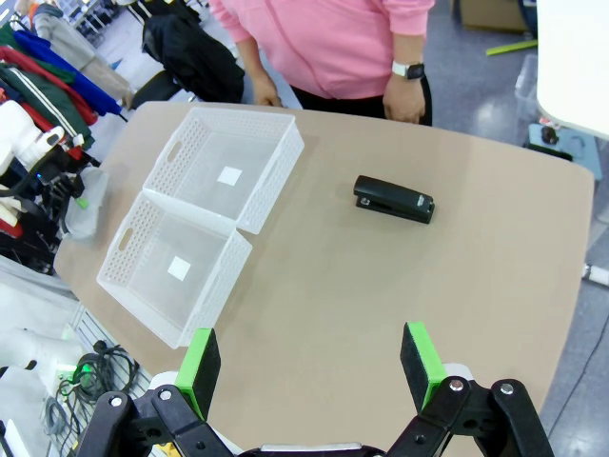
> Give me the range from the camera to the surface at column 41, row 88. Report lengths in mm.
About 1308 mm.
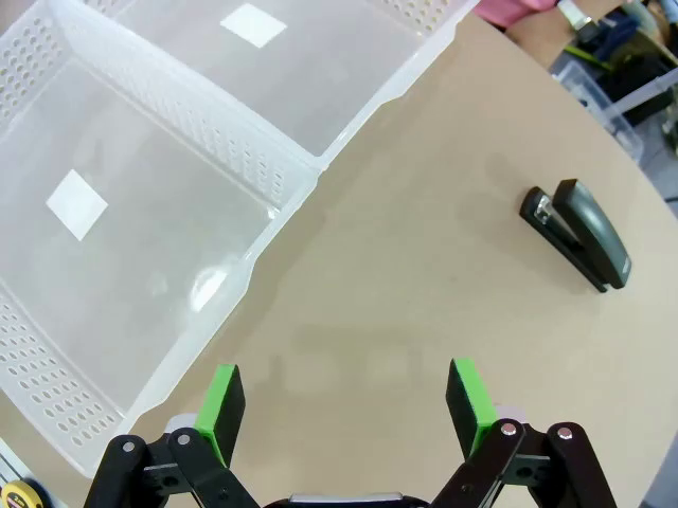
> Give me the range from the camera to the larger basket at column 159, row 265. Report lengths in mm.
About 246 mm.
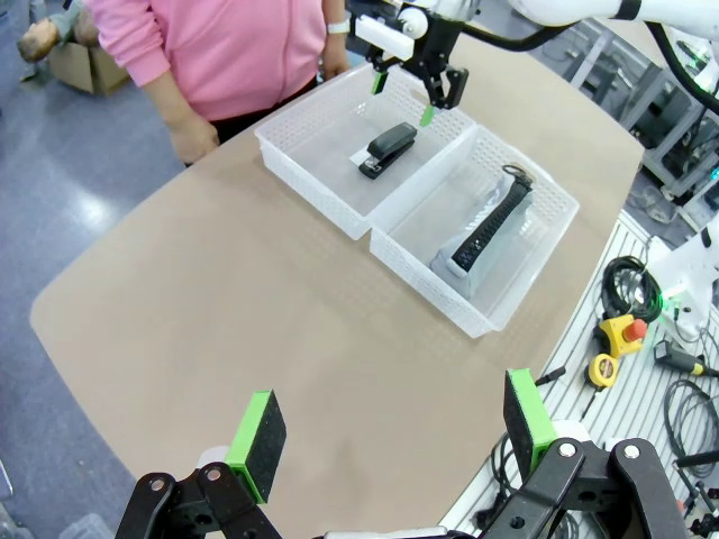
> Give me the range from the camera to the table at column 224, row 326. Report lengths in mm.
About 497 mm.
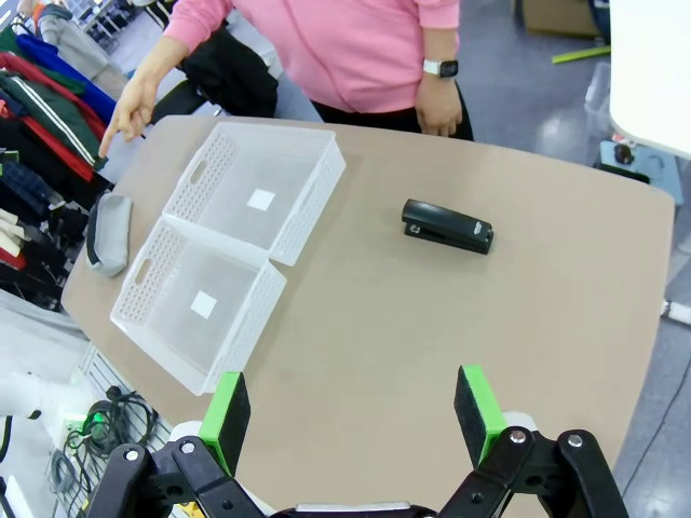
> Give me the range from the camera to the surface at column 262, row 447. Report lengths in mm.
About 495 mm.
